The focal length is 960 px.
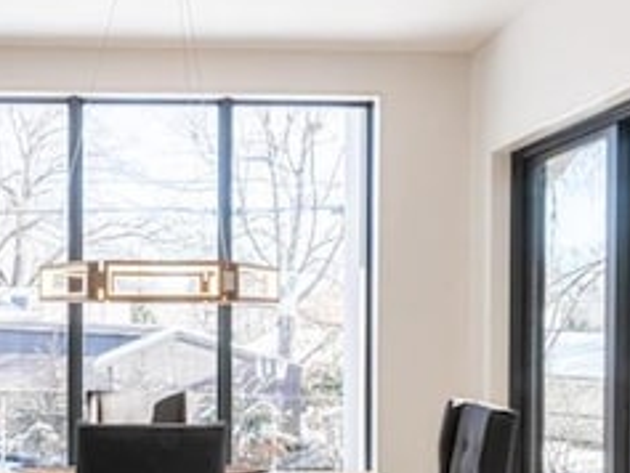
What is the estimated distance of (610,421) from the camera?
4275 mm

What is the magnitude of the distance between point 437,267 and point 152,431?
286 centimetres

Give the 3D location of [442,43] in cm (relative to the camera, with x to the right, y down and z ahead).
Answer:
(63, -98, 523)

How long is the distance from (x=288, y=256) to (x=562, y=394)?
1595 millimetres

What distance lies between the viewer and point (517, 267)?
517cm

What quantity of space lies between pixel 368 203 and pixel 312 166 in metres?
0.37

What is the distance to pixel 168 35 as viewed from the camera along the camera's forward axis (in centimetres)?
492

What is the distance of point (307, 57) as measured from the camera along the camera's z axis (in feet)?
17.3

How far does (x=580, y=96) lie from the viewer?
4209mm

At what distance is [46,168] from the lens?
5.15 meters

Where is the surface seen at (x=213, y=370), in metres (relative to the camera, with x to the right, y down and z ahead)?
(-0.56, 0.74, 5.22)

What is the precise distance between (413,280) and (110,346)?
168 centimetres

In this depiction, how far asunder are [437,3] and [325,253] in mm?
1485

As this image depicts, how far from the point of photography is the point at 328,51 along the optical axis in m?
5.26

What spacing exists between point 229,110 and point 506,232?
160 cm

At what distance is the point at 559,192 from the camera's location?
4.92m

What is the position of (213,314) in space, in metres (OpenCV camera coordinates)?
(-0.56, 0.43, 5.21)

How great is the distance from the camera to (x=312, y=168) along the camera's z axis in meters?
5.45
